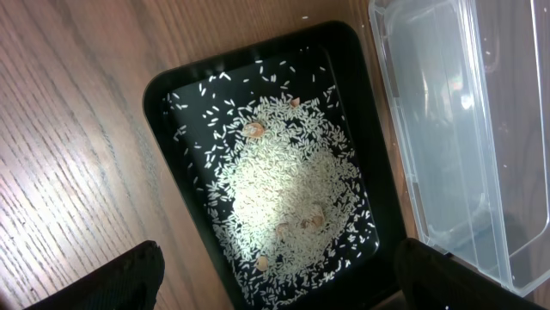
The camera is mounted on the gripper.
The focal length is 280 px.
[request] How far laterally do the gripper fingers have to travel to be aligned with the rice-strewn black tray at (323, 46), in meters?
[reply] 0.046 m to the right
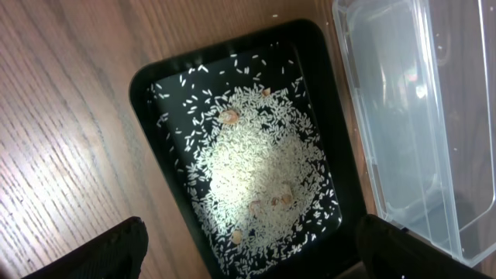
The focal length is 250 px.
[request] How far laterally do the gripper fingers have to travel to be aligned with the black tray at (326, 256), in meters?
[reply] 0.098 m to the right
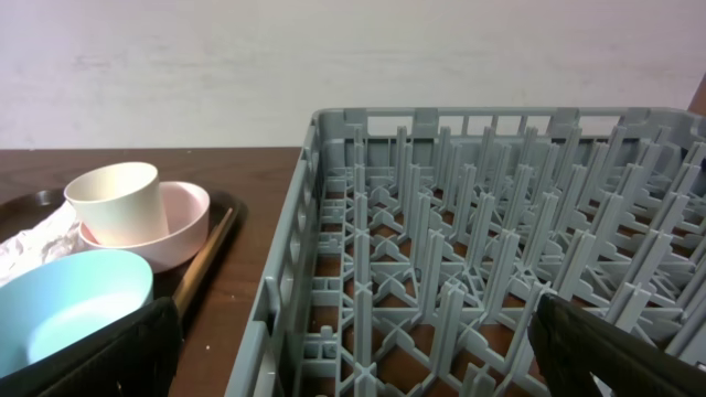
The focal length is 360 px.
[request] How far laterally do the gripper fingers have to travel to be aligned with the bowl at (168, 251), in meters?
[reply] 0.168 m to the left
